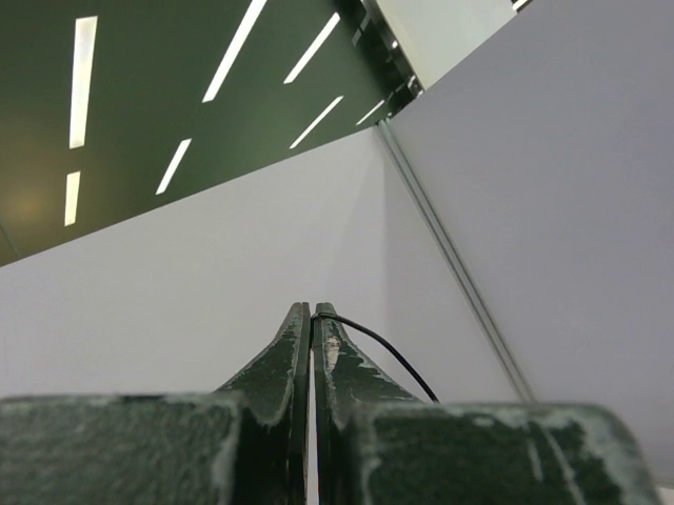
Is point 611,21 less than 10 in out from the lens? no
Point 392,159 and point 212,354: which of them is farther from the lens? point 392,159
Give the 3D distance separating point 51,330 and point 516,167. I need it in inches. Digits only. 35.6
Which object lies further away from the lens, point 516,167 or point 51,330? point 516,167
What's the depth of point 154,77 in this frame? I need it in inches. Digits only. 97.7
